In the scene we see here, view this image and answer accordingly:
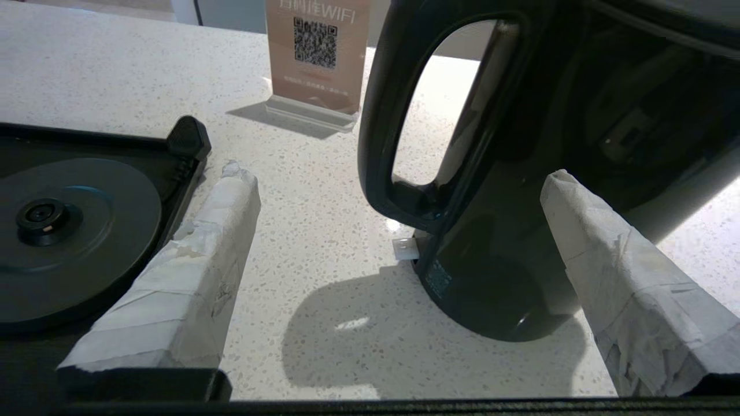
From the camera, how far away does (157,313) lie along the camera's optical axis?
0.230ft

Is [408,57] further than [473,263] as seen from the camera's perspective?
No

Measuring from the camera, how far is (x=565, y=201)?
11.2cm

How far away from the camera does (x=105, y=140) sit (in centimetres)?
33.5

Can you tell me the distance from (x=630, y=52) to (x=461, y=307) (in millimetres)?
185

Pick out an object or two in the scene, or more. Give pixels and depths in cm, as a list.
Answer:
- kettle [521,242]: 19.9 cm

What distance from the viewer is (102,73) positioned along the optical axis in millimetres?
419

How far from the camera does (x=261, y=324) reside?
10.27 inches

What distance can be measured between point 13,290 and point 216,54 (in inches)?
13.83

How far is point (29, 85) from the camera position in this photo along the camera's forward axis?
38.8 centimetres

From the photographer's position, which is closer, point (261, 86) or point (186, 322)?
point (186, 322)

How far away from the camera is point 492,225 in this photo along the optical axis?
0.662ft

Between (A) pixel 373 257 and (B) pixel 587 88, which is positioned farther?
(A) pixel 373 257

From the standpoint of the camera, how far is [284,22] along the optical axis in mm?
349

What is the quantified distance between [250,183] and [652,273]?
10.6 cm

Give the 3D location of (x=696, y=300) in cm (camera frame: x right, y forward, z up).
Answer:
(6.7, 7.6, -1.8)

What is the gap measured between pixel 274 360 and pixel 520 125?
0.208 metres

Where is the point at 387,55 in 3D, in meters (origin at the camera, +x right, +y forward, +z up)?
(0.006, 0.156, 0.066)
